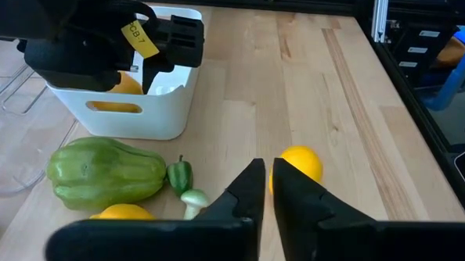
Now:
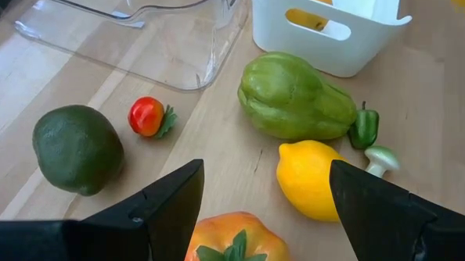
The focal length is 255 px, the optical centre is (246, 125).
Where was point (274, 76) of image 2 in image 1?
[70, 160]
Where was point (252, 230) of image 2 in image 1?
out of view
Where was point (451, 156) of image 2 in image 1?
hidden
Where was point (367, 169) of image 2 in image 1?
[184, 213]
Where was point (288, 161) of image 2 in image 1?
hidden
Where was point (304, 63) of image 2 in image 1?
[105, 141]
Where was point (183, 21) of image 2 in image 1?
[18, 129]
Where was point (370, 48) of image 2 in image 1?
[163, 113]
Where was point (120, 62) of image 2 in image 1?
out of view
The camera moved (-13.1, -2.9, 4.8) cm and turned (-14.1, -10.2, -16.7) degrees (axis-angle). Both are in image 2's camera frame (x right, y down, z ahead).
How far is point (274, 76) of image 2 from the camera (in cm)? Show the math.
Same point in image 1: (70, 160)
Lens distortion: small
Without the rotation = (70, 160) rotated by (14.1, 10.2, 16.7) degrees = (134, 55)
Disparity in x = 134 − 274 = -140 px
Pixels from centre = 134 − 246 = -112 px
Depth = (focal length × move right − pixels from centre × move ahead) / disparity = (255 × (-13.1) − (-112) × 4.8) / (-140) = (-3340.5 − (-537.6)) / (-140) = -2802.9 / (-140) = 20.0 cm
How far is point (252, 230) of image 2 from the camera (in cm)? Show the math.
Same point in image 1: out of view, so can't triangulate
Estimated depth ≈ 15.0 cm
